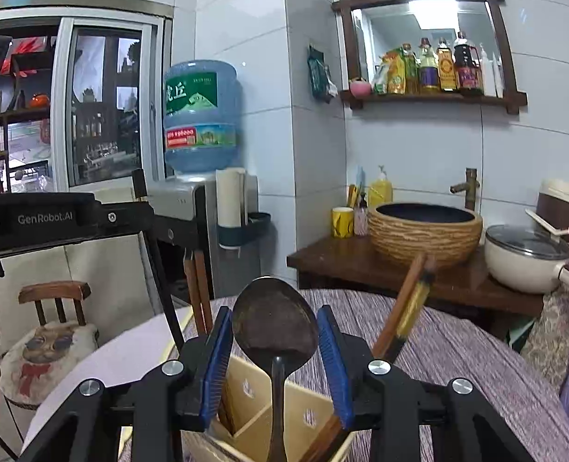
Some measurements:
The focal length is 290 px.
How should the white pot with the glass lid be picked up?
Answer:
By its handles, keeping it level
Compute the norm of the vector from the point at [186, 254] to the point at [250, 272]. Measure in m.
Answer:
0.25 m
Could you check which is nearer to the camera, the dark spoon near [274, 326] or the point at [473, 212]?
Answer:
The dark spoon near [274, 326]
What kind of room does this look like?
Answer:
It looks like a kitchen with white tiled walls.
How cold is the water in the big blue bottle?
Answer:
The photo can't show the water's temperature.
